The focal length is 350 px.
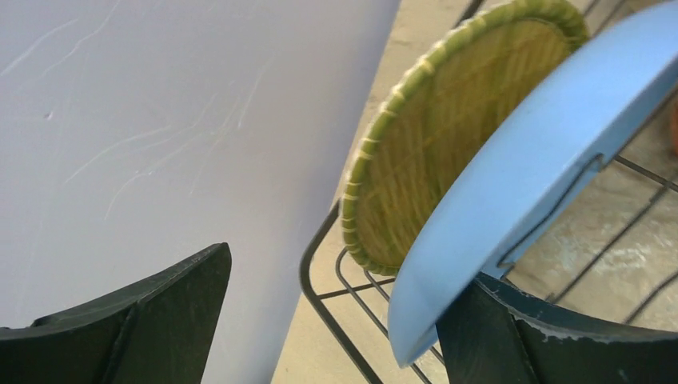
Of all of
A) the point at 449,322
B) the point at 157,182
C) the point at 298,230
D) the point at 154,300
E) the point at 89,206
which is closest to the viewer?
the point at 154,300

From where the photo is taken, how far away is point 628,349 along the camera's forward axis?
45mm

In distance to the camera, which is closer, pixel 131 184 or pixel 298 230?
pixel 131 184

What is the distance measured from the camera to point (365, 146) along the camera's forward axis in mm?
149

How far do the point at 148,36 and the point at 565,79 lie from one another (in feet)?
0.82

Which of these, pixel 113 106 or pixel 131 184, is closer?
pixel 113 106

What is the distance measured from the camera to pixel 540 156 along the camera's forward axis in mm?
90

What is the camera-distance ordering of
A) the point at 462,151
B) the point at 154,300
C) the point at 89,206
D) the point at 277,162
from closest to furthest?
the point at 154,300, the point at 462,151, the point at 89,206, the point at 277,162

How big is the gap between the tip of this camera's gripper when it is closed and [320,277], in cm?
25.0

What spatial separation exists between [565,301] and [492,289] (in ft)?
0.67

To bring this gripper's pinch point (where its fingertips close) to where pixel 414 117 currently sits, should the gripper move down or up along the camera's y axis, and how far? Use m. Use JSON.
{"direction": "up", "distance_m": 0.061}

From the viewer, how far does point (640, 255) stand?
0.23 meters

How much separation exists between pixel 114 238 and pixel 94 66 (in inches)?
4.92

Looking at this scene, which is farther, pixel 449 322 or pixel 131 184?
pixel 131 184

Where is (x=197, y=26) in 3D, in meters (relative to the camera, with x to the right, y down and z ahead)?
(-0.107, -0.123, 0.252)

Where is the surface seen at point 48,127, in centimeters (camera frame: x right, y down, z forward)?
(-18.3, -4.1, 21.2)

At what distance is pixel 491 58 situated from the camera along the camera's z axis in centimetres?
16.5

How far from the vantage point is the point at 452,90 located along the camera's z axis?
0.17 m

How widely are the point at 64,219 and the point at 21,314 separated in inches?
2.79

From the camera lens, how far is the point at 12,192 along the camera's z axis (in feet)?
0.69

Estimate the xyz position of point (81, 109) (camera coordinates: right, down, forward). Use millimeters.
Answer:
(-169, -54, 220)

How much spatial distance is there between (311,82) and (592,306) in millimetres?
297

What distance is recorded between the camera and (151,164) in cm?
26.3

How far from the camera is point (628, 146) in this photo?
0.773 ft

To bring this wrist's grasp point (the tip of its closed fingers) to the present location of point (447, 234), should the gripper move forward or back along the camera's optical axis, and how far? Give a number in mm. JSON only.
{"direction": "back", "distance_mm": 46}

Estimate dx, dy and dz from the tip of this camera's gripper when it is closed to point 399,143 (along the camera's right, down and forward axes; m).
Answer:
(0.035, -0.049, 0.024)

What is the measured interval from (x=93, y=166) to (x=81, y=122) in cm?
3.0
